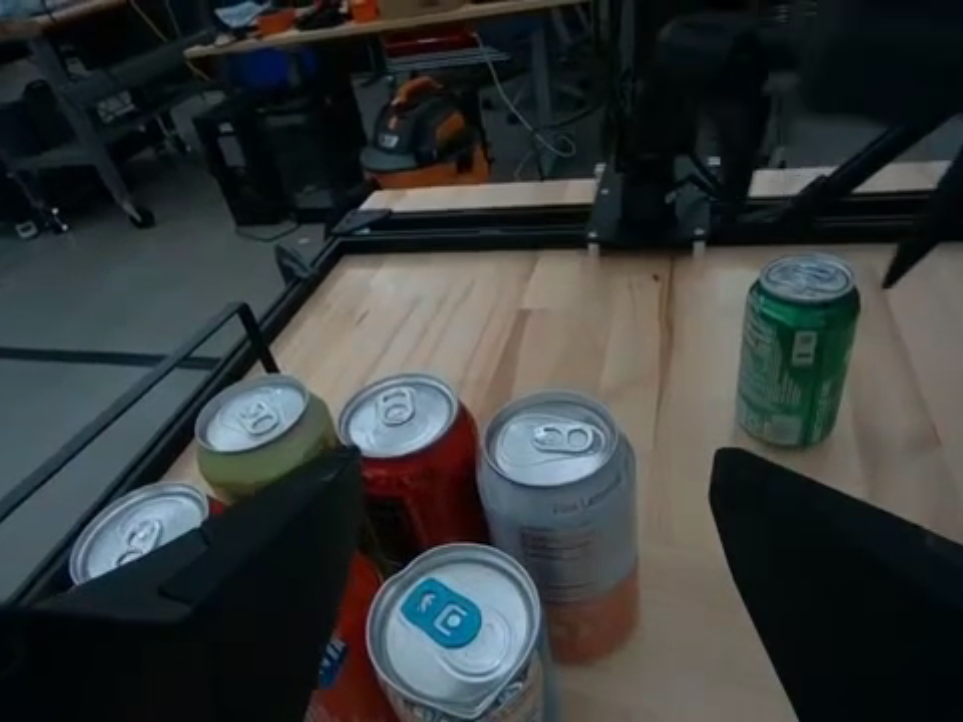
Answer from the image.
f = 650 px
Q: After rotating this photo by 180 degrees, is the orange-red can seen at (340,692) to the left or right of the green can seen at (803,297)?
A: Right
Q: If the green can seen at (803,297) were slid straight up to the top edge of the photo, would it still be in the right half?
A: Yes
